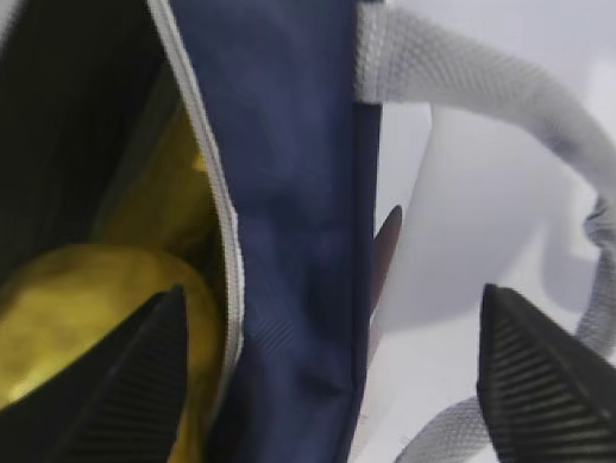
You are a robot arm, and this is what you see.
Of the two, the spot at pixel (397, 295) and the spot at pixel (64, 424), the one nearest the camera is the spot at pixel (64, 424).
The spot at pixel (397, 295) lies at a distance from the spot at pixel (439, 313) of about 22 millimetres.
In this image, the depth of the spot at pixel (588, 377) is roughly 83 millimetres.
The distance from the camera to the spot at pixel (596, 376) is 84 millimetres.
